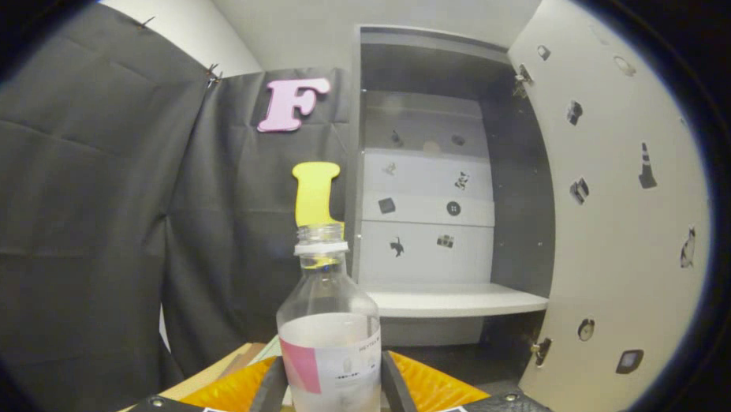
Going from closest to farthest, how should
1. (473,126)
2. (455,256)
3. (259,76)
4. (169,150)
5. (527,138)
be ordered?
(527,138) < (455,256) < (473,126) < (169,150) < (259,76)

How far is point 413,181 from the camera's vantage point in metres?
0.66

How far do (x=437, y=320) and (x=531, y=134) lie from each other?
0.53 m

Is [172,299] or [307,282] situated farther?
[172,299]

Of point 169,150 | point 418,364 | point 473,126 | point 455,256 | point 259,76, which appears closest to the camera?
point 418,364

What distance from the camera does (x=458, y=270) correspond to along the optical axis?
0.60 m

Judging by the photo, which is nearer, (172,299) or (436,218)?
(436,218)

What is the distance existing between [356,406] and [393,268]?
50.8cm

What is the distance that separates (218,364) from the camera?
515mm

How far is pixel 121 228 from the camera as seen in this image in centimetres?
53.9

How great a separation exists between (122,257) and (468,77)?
1236 mm

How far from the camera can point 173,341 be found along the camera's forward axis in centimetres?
68.0

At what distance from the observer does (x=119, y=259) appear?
1.681 feet

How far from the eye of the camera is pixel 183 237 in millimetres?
785

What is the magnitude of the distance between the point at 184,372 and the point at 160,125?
1232 mm

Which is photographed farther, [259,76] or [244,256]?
[259,76]

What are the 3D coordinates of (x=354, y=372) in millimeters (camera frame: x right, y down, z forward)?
(-3, 101, 108)

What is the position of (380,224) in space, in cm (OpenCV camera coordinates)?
(3.8, 5.2, 63.0)

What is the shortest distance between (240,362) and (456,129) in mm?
957

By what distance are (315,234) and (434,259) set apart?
0.54m

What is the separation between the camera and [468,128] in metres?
0.70

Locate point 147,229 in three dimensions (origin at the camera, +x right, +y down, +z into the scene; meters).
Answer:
(-0.794, 0.074, 0.664)

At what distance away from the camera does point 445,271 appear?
0.60 meters
